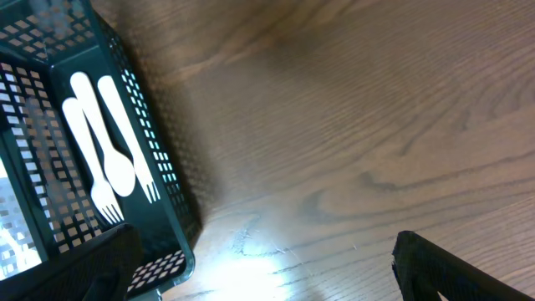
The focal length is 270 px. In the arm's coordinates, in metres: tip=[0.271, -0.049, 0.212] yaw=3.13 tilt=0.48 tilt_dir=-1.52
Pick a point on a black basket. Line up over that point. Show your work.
Black basket: at (60, 41)
Spot straight below the gripper: (273, 188)
Error right in the image ≈ -0.237 m
Error up in the image ≈ 0.165 m
Image right, in the arm's axes = (cos(yaw), sin(yaw)) = (cos(3.13), sin(3.13)) = (-1.000, 0.012)
Image up, in the arm's axes = (-sin(yaw), cos(yaw)) = (-0.012, -1.000)
Move = error right · image right + error up · image up = -0.237 · (-1.000, 0.012) + 0.165 · (-0.012, -1.000) = (0.235, -0.168) m
Goal = tip + move = (0.271, -0.049) + (0.235, -0.168) = (0.506, -0.217) m
Length of the move = √(0.235² + (-0.168)²) = 0.289 m
Lined up to begin with (within 0.02 m)? 0.289 ≥ 0.02, so no
